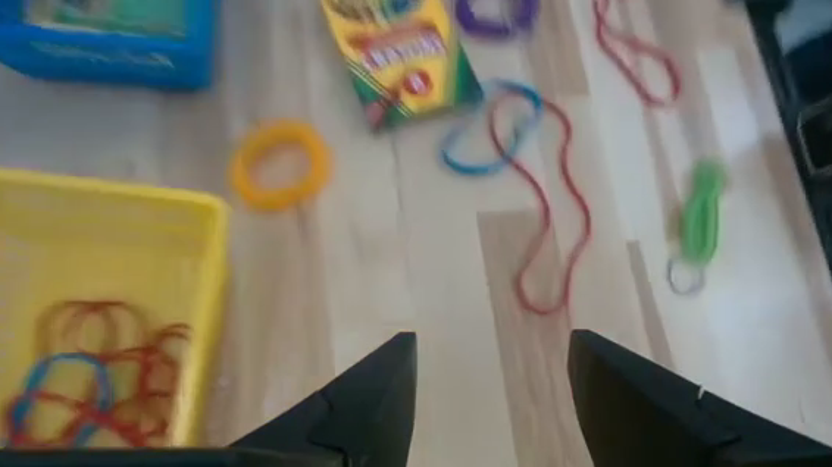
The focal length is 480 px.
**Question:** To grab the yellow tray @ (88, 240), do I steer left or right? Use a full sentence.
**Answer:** To line up with the yellow tray @ (88, 240), the gripper must shift left.

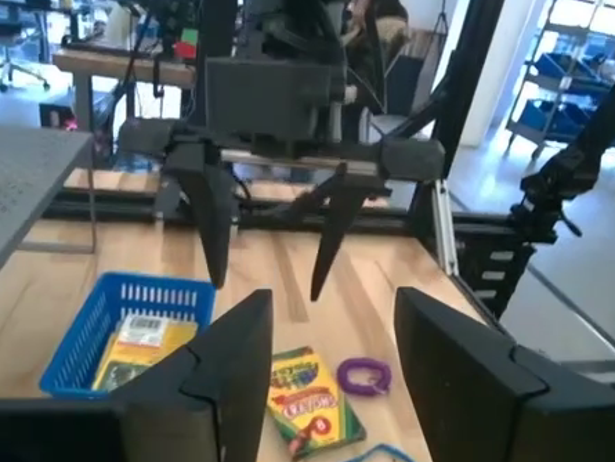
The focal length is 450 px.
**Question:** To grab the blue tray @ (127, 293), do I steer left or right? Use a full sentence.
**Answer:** To line up with the blue tray @ (127, 293), the gripper must shift left.

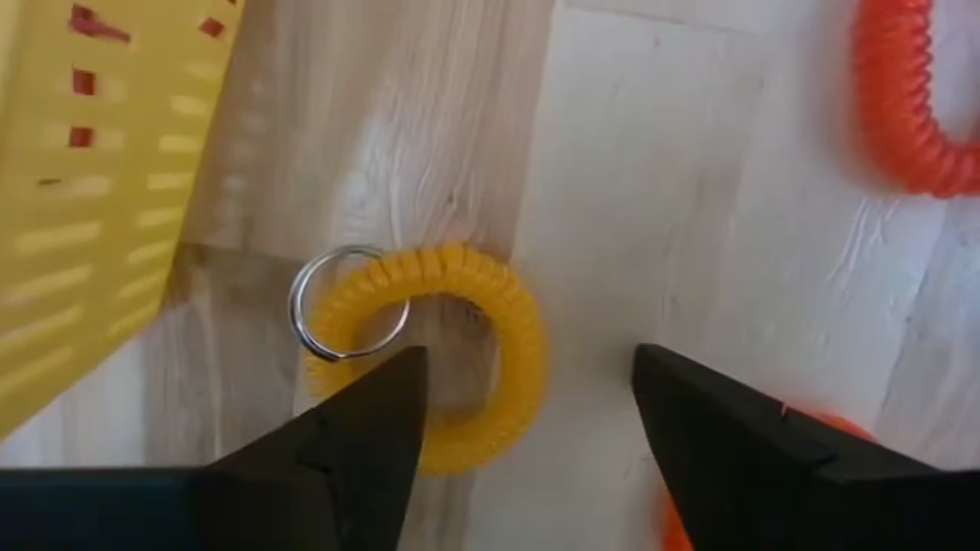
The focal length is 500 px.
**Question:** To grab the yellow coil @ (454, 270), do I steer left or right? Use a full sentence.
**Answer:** To line up with the yellow coil @ (454, 270), the gripper must shift left.

